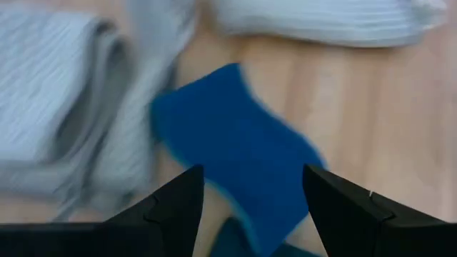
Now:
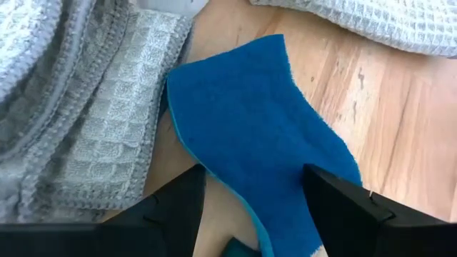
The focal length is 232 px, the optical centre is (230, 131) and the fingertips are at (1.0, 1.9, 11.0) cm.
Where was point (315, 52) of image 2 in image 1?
[283, 63]
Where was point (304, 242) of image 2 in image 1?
[284, 222]
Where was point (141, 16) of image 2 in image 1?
[135, 67]
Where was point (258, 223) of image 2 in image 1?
[241, 212]
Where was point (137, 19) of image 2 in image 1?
[132, 69]
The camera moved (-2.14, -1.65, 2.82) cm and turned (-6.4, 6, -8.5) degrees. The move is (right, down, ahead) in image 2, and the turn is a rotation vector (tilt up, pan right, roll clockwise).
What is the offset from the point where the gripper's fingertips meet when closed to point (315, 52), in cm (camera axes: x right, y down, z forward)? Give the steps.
In image 1: (283, 63)
Lens distortion: small
Without the rotation = (283, 63) rotated by (6.4, -6, 8.5) degrees = (271, 43)
Disparity in x = 271 - 315 = -44 px
Pixels from centre = 271 - 230 = 41 px
Depth = (focal length · move right - pixels from centre · move ahead) / disparity = (232 · (-2.14) - 41 · 2.82) / (-44) = (-496.48 - 115.62) / (-44) = -612.1 / (-44) = 13.9 cm
Right of the camera = (x - centre x) · depth / focal length = (315 - 230) · 13.9 / 232 = 5.1 cm
Down from the camera = (y - centre y) · depth / focal length = (52 - 131) · 13.9 / 232 = -4.7 cm
Offset = (right, down, depth) - fingertips = (5.1, -4.7, 13.9) - (1.0, 1.9, 11.0) = (4.1, -6.6, 2.9) cm
Between the fingers? no
